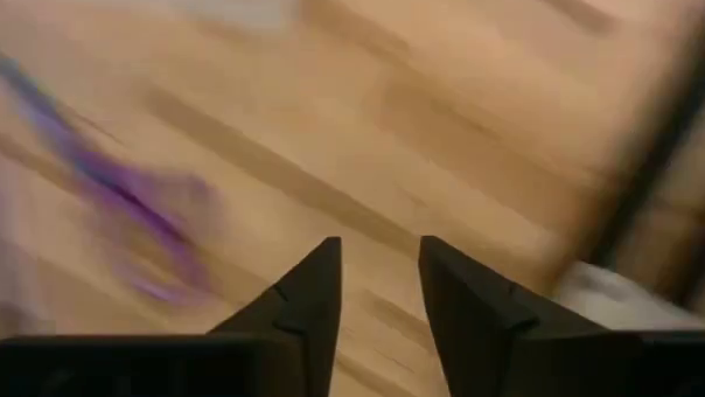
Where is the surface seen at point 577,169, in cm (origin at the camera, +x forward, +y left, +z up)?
(23.6, -14.1, 1.8)

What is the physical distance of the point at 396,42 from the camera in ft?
0.764

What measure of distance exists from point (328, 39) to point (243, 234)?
0.132 meters

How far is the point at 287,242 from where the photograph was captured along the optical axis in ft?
0.784

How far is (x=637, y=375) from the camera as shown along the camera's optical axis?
0.121 ft

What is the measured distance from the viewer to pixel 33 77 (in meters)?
0.236

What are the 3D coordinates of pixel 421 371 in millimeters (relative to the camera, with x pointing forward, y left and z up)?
(245, -45, -112)

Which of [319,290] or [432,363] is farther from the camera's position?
[432,363]

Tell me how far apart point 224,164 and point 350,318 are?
125mm

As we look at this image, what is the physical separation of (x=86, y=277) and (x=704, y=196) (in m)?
0.395

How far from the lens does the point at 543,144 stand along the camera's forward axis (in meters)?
0.235

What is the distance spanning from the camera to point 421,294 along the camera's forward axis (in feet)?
0.785

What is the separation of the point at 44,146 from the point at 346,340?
0.745ft

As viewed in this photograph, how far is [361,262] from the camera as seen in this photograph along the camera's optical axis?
0.239 metres

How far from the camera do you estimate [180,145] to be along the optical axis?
237 millimetres

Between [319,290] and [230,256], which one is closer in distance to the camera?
[319,290]

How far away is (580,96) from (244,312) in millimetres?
249

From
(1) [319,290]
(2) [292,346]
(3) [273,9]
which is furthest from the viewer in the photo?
(3) [273,9]

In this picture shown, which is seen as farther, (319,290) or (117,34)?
(117,34)

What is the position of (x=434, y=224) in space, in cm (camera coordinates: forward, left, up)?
(23.7, -5.1, -1.6)

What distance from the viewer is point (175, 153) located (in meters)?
0.237

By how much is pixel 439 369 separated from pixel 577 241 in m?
0.120

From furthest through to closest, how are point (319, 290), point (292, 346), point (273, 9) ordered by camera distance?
point (273, 9) > point (319, 290) > point (292, 346)
